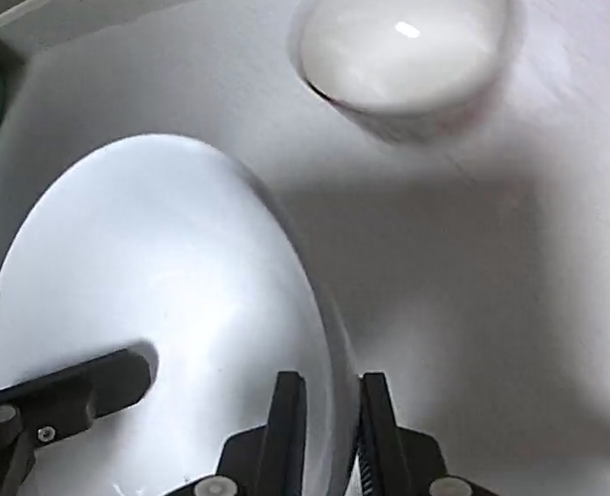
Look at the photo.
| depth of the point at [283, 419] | 10.0 cm |
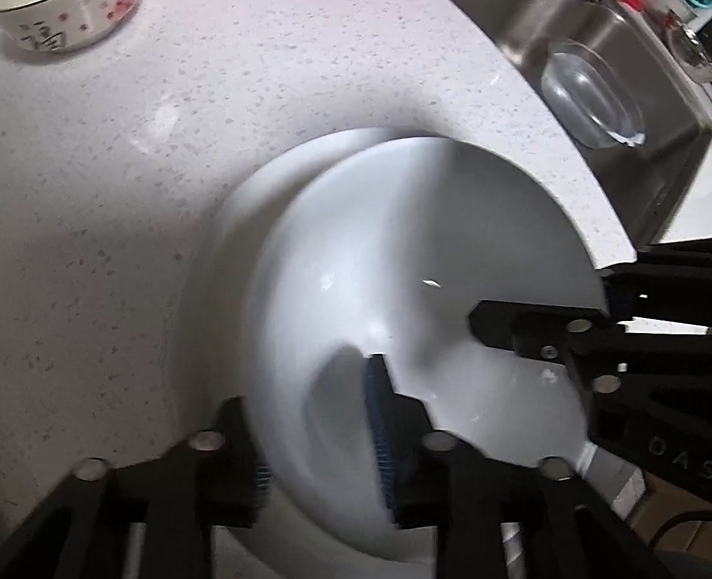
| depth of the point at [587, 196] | 20.0 cm |
